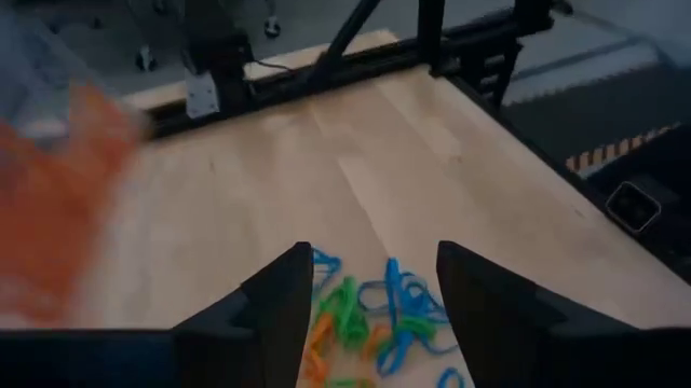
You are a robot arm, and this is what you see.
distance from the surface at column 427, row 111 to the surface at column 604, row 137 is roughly 138 cm
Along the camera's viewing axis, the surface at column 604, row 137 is 151 cm out.
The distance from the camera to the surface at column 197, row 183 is 49 cm.
